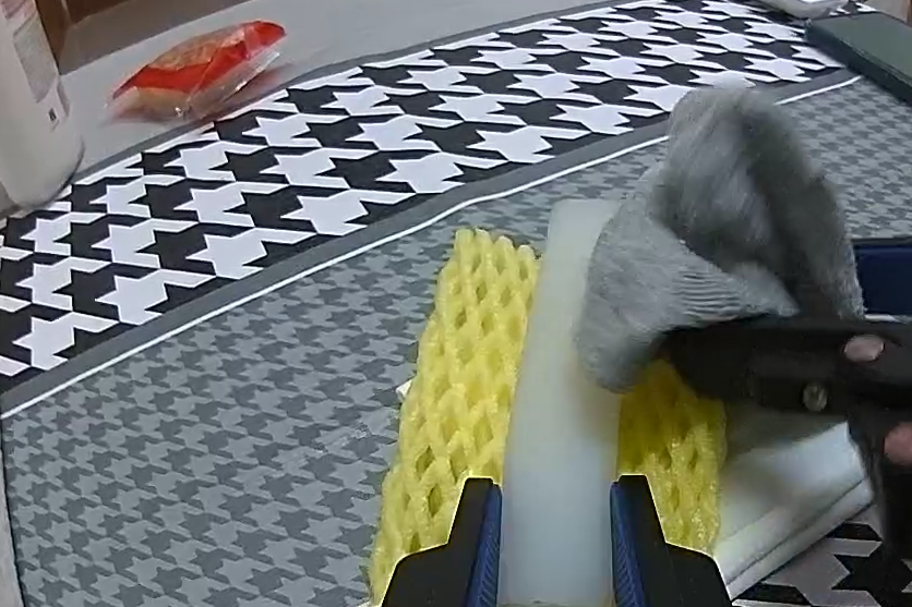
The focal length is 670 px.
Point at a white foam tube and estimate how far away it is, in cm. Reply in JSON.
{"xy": [562, 438], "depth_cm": 12.7}
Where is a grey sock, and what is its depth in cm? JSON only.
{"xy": [732, 227], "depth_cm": 13.6}
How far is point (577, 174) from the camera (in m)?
0.226
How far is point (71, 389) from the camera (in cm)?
16.2
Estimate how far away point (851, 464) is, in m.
0.143
